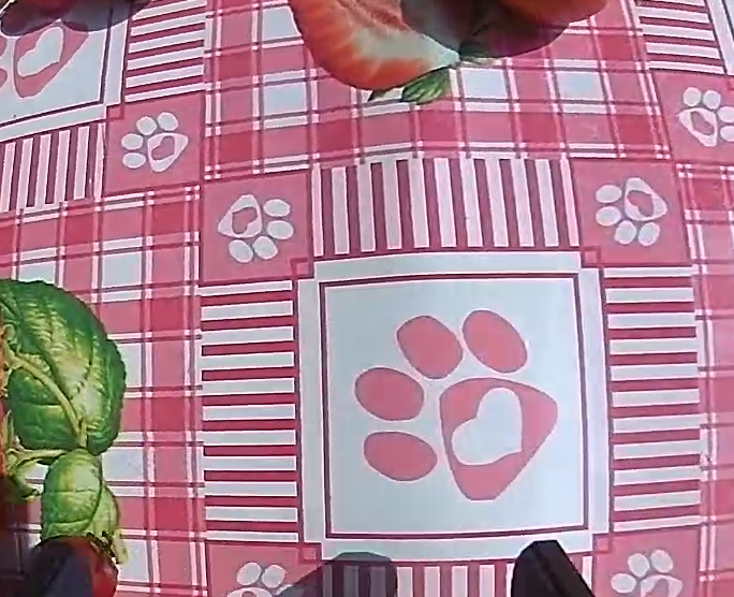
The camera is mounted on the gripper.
> Tell me the distance between the camera and the point at (731, 129). Use a full sentence.
The range from the camera to the point at (731, 129) is 164mm.
> What's the camera depth reading for the point at (221, 435)? Use a full sentence.
The photo places the point at (221, 435) at a depth of 162mm.
> The point at (596, 202) is how far from the camera? Use a full sentence.
The point at (596, 202) appears at a camera distance of 164mm.
> Depth of the point at (283, 12) from the viewer? Use a full sentence.
Seen from the camera, the point at (283, 12) lies at a depth of 181mm.
> So how far away from us is the point at (248, 436) in this picture? Use a full sentence.
From the lens, the point at (248, 436) is about 161mm away.
